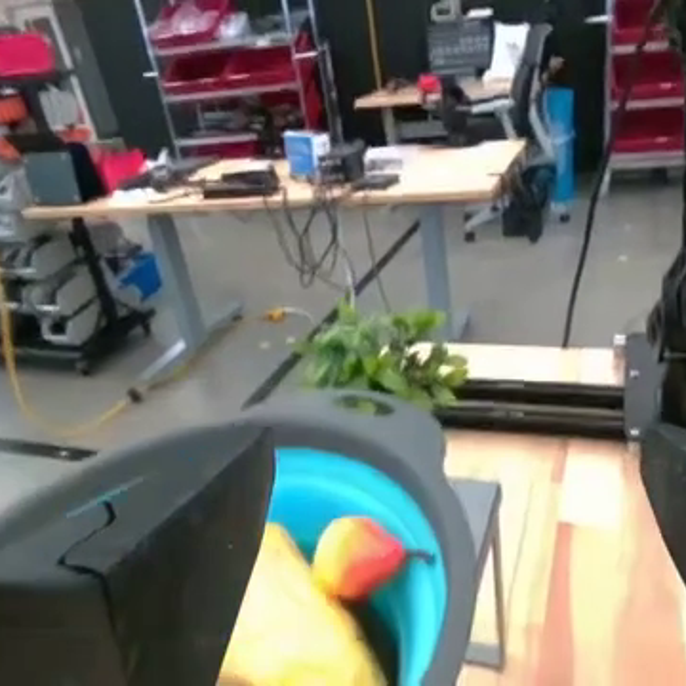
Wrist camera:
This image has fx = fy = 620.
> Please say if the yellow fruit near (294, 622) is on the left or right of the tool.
Left
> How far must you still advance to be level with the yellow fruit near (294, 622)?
3 in
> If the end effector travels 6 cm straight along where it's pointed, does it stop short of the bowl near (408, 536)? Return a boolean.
True
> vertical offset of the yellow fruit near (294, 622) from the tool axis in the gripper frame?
4 in down
